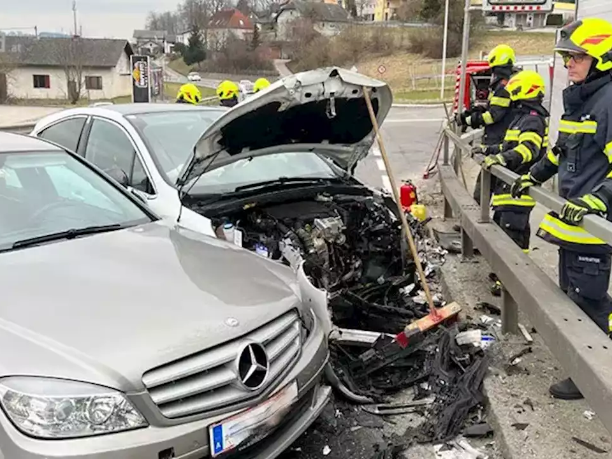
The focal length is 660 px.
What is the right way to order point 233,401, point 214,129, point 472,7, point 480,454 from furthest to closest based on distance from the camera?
point 472,7 → point 214,129 → point 480,454 → point 233,401

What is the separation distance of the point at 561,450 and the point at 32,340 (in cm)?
239

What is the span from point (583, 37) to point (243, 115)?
6.61 ft

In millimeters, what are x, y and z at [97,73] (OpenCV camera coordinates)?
(-18359, -13745, 57407)

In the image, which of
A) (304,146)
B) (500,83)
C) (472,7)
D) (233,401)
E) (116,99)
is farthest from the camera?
(116,99)

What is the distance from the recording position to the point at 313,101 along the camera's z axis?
4403 mm

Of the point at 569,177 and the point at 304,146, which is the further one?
the point at 304,146

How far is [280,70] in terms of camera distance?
61.5 m

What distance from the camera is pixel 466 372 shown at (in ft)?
12.9

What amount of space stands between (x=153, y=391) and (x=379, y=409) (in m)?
1.82

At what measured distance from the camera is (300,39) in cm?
6915

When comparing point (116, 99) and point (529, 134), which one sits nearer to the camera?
point (529, 134)

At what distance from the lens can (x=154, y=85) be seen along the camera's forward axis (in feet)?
89.1

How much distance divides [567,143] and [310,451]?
2.21 m

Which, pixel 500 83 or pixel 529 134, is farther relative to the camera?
pixel 500 83

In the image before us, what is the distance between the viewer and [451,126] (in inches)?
388

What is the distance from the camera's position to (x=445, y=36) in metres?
31.2

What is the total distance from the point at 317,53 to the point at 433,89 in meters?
22.6

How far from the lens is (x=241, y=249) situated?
3753 mm

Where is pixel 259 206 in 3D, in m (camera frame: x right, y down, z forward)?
(-0.34, -0.17, 4.75)

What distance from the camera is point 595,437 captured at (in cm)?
321

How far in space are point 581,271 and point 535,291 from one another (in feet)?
0.89

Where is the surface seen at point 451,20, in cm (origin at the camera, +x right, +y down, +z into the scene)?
(1128, -1626, 5163)
